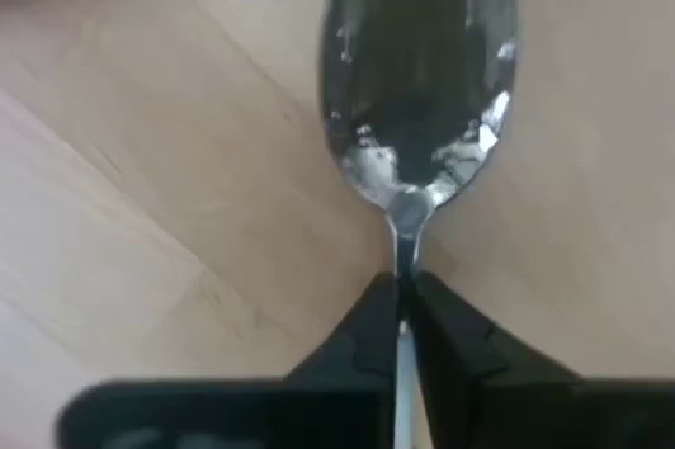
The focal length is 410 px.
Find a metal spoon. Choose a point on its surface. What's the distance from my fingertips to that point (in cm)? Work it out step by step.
Where the fingertips would meet: pixel (402, 298), depth ≈ 10.9 cm
Metal spoon: pixel (418, 88), depth ≈ 8.7 cm
Forward = object depth - fingertip depth = 8.7 - 10.9 = -2.2 cm
Right of the fingertips ≈ 0.1 cm
Down from the fingertips ≈ -4.8 cm
Straight-line distance = √(forward² + right² + down²) = √((-2.2)² + 0.1² + (-4.8)²) = 5.3 cm
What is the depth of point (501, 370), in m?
0.061
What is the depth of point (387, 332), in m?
0.074
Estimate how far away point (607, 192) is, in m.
0.096
